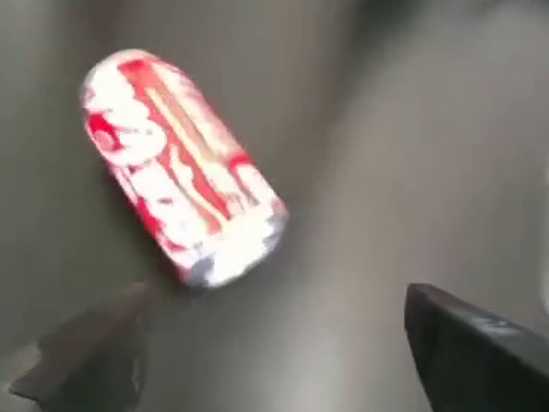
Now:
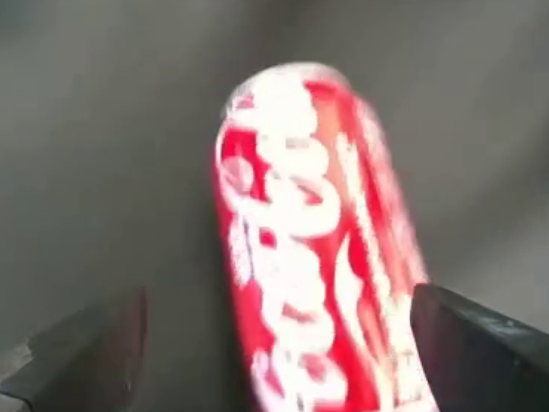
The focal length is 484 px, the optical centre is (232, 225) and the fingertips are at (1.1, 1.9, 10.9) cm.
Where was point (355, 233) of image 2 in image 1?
[179, 143]
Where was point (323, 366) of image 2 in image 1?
[191, 222]
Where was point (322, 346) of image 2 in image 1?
[186, 212]
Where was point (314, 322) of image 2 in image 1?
[175, 201]
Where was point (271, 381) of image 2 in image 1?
[170, 245]
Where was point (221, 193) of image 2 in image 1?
[102, 155]
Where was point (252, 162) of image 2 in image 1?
[106, 129]
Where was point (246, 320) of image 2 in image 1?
[146, 220]
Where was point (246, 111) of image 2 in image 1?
[93, 100]
